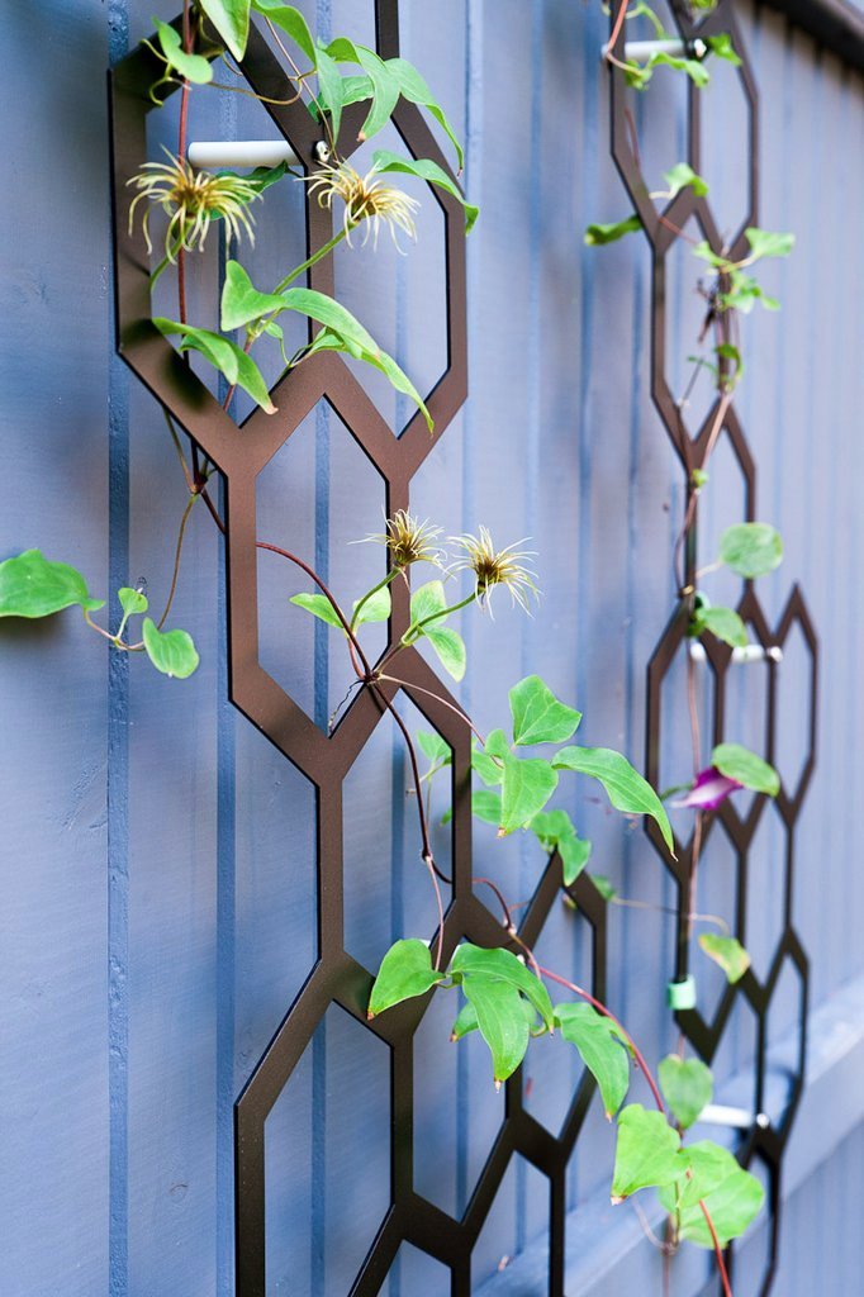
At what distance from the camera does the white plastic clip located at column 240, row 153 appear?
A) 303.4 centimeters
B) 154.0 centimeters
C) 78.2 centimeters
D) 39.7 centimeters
C) 78.2 centimeters
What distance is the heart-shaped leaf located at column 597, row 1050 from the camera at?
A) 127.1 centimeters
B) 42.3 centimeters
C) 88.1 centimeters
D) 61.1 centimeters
C) 88.1 centimeters
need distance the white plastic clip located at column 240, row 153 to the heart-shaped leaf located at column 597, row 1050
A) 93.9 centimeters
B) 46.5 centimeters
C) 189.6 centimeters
B) 46.5 centimeters
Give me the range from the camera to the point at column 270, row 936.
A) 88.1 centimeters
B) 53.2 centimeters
A) 88.1 centimeters
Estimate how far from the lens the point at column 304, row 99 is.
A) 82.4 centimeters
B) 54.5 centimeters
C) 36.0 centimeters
A) 82.4 centimeters
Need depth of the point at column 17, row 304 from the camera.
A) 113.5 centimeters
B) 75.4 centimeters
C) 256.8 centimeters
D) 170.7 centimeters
B) 75.4 centimeters
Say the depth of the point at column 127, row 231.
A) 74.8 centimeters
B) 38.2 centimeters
A) 74.8 centimeters
